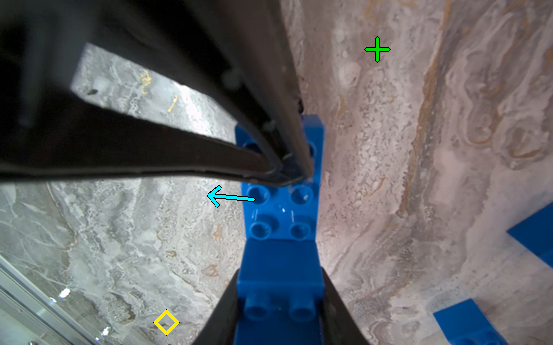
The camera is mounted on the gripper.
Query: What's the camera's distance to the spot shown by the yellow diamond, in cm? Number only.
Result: 20
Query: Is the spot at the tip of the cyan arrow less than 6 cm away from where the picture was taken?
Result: No
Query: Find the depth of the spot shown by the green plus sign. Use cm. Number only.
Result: 9
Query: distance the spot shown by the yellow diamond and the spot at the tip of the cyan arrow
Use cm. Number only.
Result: 17
